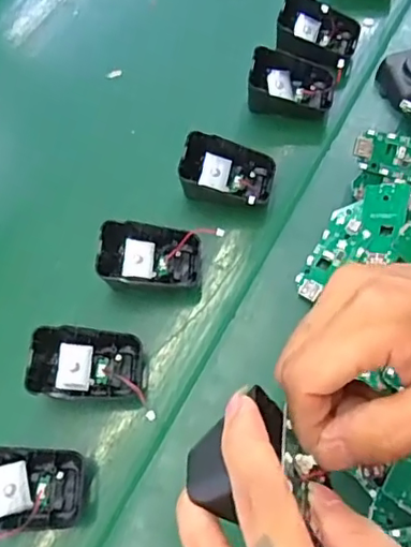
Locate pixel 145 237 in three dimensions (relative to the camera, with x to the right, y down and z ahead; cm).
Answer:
(-4.2, -2.6, 43.2)

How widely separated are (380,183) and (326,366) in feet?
0.78

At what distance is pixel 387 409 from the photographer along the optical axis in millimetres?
234

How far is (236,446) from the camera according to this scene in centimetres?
21.5

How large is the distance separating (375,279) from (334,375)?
4.0 centimetres

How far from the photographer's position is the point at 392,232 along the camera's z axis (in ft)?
1.36

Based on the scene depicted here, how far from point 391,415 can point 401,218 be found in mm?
215

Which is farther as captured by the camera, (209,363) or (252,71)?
(252,71)

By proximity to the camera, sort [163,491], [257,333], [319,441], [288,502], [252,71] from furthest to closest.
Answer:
[252,71], [257,333], [163,491], [319,441], [288,502]

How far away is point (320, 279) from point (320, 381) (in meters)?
0.19

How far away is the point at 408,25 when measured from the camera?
50.8cm

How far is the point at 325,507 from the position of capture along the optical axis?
0.765 feet

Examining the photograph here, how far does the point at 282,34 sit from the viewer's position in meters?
0.47

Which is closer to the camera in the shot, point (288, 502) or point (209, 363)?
point (288, 502)

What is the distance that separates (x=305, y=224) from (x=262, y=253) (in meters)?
0.04

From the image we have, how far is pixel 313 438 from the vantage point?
0.24 meters

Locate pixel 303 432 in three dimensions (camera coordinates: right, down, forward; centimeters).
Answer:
(3.9, 6.2, 24.6)

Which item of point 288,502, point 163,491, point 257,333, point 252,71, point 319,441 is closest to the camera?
point 288,502

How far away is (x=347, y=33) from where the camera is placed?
498 mm

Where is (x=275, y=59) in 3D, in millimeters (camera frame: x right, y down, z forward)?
(56, -173, 475)

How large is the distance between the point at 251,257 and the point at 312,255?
47mm

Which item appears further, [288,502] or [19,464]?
[19,464]

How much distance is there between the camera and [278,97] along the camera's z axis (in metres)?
0.46
